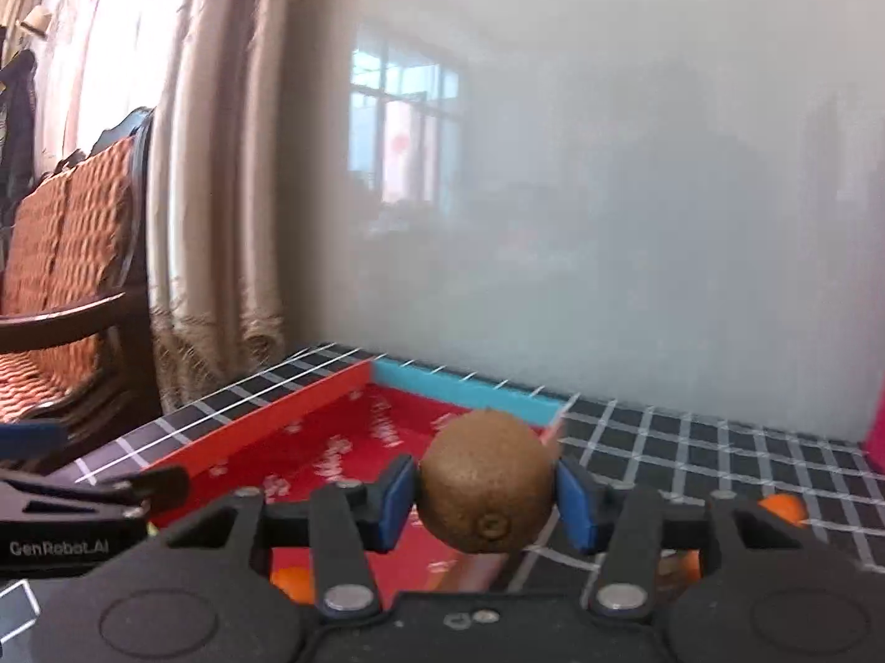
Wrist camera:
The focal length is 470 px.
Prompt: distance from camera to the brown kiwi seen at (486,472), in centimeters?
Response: Roughly 10.9 centimeters

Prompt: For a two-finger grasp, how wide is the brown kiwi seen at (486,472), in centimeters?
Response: Roughly 3.4 centimeters

